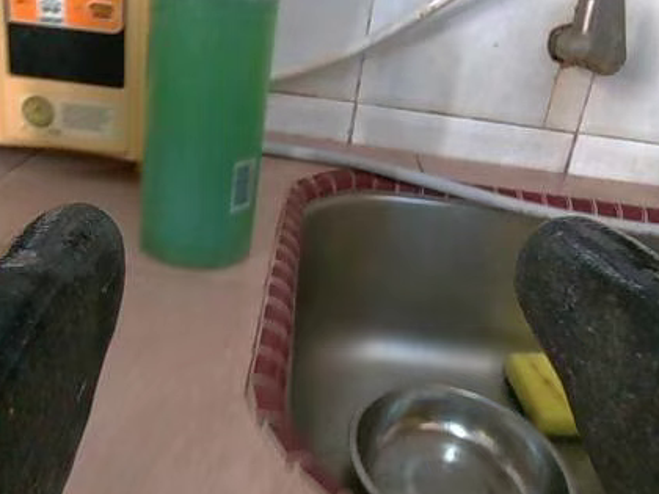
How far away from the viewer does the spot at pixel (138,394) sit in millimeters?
230 millimeters
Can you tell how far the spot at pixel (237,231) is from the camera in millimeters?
318 millimeters
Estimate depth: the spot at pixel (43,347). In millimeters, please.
68 millimeters
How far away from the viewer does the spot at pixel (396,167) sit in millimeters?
481 millimeters
